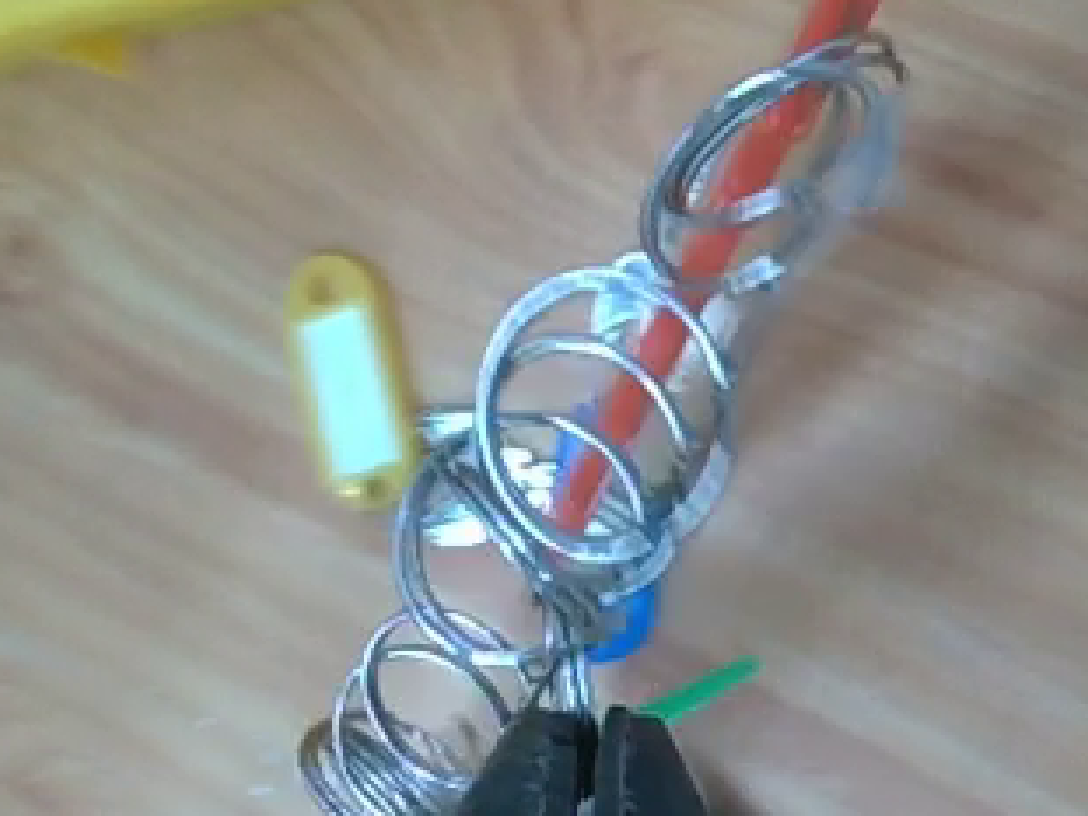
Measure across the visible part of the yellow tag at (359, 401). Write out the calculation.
Real size ≈ 4.9 cm
Edge pixels: (324, 255), (385, 507)
Apparent size = √((385 − 324)² + (507 − 255)²) = 259 px
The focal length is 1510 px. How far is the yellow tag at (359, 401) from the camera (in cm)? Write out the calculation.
Distance from the camera = focal length × real size ÷ apparent size = 1510 × 4.9 ÷ 259 = 28.6 cm
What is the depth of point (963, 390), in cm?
24.8
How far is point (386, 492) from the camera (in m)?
0.285
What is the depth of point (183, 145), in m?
0.294
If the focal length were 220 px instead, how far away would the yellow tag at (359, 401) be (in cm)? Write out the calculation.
Distance from the camera = focal length × real size ÷ apparent size = 220 × 4.9 ÷ 259 = 4.2 cm
